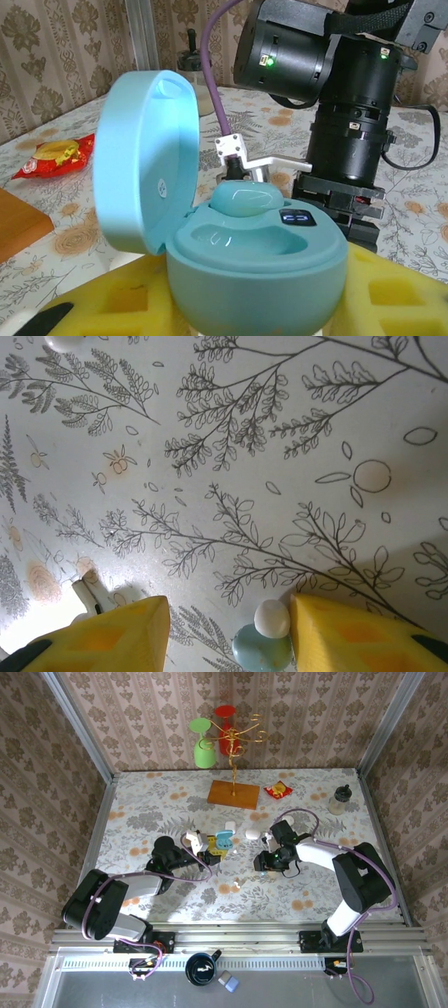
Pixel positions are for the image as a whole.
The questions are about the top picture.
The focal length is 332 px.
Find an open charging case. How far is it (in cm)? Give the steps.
Location: (251, 256)
Opposite edges: (100, 117), (320, 328)
Size in the image = sqrt((320 - 100)^2 + (328 - 117)^2) = 305 px
True size: about 5.5 cm
Distance = focal length * true size / size in the image = 332 * 5.5 / 305 = 6.0 cm
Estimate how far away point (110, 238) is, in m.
0.06
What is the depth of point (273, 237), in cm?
7.4
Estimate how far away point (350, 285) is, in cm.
6.4
